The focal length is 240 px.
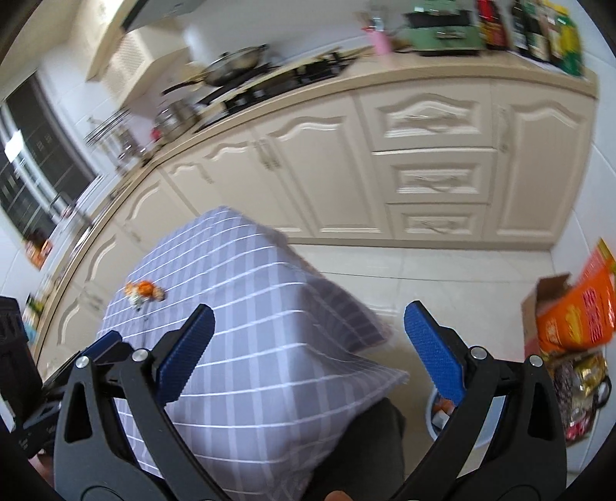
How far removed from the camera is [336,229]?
1.113 metres

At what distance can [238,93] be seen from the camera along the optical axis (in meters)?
0.802

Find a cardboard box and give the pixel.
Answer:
[546, 292]

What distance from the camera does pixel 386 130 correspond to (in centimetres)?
63.7

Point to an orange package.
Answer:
(578,308)

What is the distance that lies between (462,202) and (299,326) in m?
0.772

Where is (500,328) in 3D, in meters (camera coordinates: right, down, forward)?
(0.727, 0.343, 0.639)

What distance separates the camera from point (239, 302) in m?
0.276

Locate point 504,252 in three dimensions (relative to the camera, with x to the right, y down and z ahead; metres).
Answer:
(0.875, 0.066, 0.806)

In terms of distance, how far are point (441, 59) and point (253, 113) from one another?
25.28 inches

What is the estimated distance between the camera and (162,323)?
1.011 feet

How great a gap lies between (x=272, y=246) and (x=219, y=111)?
1.199m

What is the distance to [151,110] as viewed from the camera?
1498 mm

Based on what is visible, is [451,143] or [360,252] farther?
[360,252]

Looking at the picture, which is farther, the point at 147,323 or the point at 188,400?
the point at 147,323

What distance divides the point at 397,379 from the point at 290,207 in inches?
35.47

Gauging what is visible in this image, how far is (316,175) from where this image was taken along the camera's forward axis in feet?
2.896

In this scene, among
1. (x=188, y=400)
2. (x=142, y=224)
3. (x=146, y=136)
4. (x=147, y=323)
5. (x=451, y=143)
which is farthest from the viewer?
(x=146, y=136)

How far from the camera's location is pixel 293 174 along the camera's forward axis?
3.019 ft
